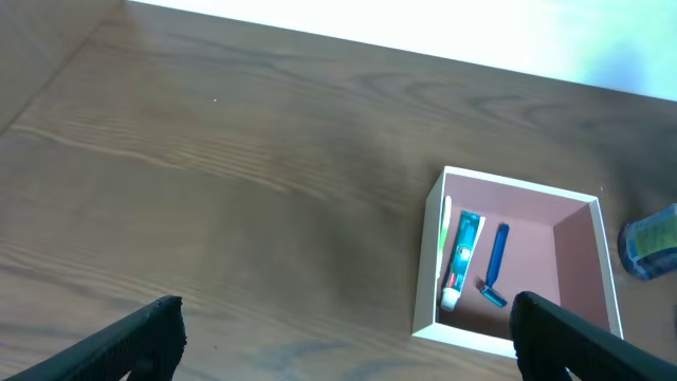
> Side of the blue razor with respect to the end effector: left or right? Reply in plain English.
Right.
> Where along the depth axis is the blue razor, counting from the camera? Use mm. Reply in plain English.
I'd estimate 432 mm.
